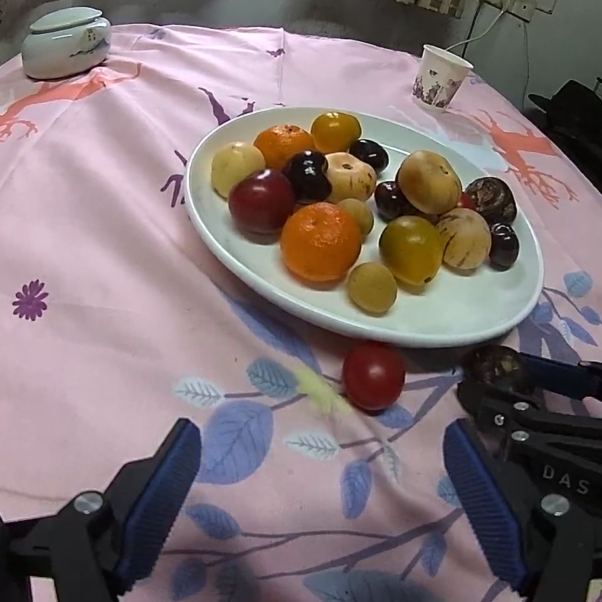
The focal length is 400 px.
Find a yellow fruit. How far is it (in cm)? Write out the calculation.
Pixel: (373, 287)
Edge pixels: (372, 262), (372, 313)
Apparent span = 313 − 262 = 51 px
Physical span ≈ 2.7 cm
Depth = focal length × physical span / apparent span = 400 × 2.7 / 51 = 21.2 cm
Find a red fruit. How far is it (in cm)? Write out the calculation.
Pixel: (373, 370)
Edge pixels: (373, 343), (373, 411)
Apparent span = 411 − 343 = 68 px
Physical span ≈ 3.2 cm
Depth = focal length × physical span / apparent span = 400 × 3.2 / 68 = 18.8 cm
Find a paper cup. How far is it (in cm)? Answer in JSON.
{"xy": [442, 74], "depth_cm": 43.6}
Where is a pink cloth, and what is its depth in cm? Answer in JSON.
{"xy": [10, 319], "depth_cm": 17.5}
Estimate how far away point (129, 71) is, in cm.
40.6
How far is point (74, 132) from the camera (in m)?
0.297
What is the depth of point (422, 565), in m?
0.146
